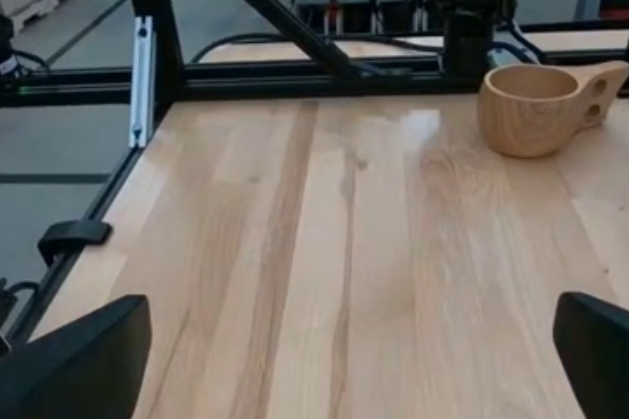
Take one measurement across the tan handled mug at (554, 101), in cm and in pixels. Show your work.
Physical span ≈ 8.4 cm
Opposite edges: (553, 66), (556, 151)
Span in the image = √((556 − 553)² + (151 − 66)²) = 85 px
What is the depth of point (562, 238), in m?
0.445
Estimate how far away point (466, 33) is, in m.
0.623
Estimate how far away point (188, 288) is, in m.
0.435
